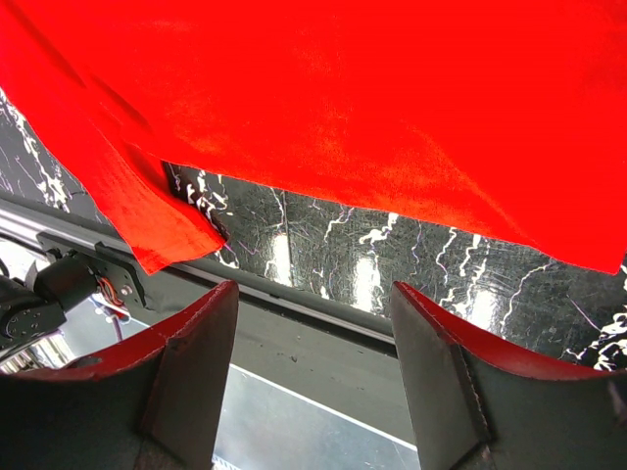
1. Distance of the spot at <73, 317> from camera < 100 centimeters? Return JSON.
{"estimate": true}
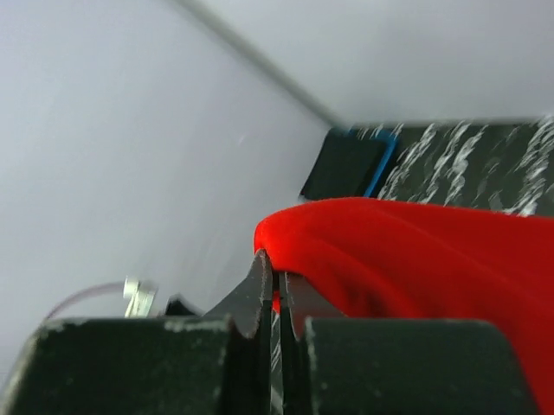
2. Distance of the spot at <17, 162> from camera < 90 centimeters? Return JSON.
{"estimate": true}
